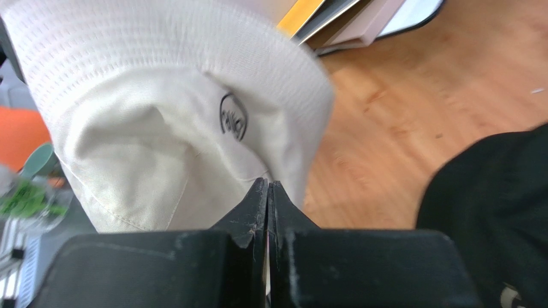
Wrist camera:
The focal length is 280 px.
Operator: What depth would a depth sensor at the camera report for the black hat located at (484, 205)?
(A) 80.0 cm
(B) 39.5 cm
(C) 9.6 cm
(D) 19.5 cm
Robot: D
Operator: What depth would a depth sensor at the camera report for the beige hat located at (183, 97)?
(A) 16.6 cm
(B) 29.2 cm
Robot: A
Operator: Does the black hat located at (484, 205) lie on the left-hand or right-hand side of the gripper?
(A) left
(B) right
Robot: B
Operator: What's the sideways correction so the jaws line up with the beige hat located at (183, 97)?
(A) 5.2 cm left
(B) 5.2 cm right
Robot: A
